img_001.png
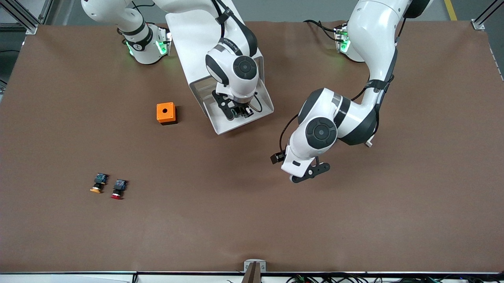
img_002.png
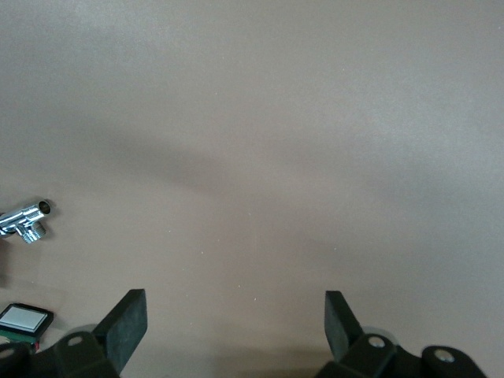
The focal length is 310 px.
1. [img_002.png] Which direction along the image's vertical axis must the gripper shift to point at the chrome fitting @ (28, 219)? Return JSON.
{"estimate": "up"}
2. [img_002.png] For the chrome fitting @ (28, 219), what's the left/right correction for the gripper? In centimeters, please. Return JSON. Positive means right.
{"right_cm": -21.7}
